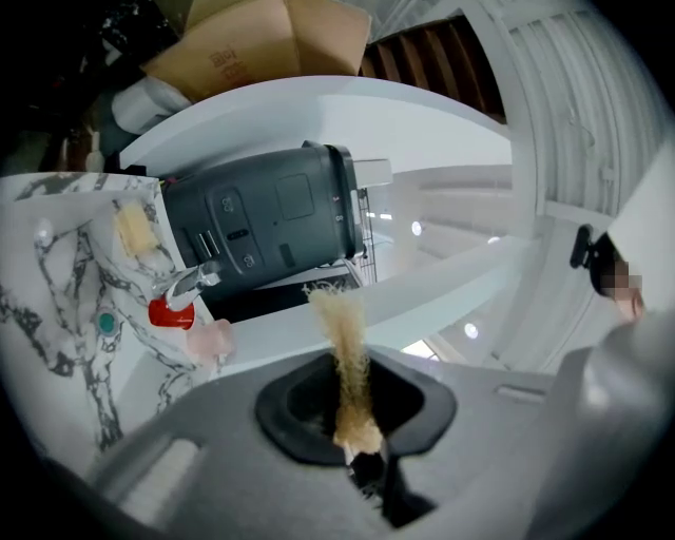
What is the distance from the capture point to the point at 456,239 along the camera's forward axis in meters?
4.703

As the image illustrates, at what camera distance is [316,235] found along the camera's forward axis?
0.697m

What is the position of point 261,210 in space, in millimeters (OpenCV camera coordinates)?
(-326, -237, 569)

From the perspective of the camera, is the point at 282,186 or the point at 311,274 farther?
the point at 311,274

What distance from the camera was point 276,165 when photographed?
536mm

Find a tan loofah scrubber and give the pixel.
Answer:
(344, 348)

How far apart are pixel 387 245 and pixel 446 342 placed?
14.511ft

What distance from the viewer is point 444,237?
5.037 metres

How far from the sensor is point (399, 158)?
1678mm

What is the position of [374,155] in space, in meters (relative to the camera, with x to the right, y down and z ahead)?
(0.336, -1.210, 1.449)

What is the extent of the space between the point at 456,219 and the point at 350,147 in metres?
4.931

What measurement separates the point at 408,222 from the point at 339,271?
18.443 feet

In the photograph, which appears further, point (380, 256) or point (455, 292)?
point (380, 256)

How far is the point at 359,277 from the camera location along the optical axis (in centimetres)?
111.6

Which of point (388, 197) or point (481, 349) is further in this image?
point (388, 197)

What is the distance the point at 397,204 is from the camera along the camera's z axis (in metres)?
5.786

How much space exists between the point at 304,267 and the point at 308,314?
24.4cm

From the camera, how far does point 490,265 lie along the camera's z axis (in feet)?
2.334
